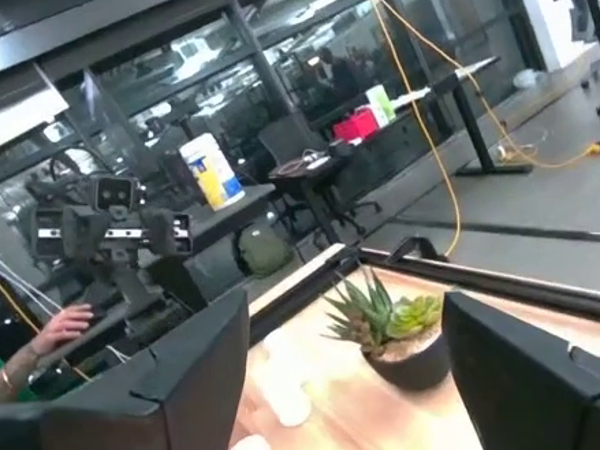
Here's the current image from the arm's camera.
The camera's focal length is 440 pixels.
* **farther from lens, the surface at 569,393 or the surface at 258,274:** the surface at 258,274
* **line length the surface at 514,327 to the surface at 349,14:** 13.8 feet
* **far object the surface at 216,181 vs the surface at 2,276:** the surface at 2,276
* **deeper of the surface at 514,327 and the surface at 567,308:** the surface at 567,308
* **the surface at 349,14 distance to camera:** 12.6 feet
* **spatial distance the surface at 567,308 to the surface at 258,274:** 10.8 feet
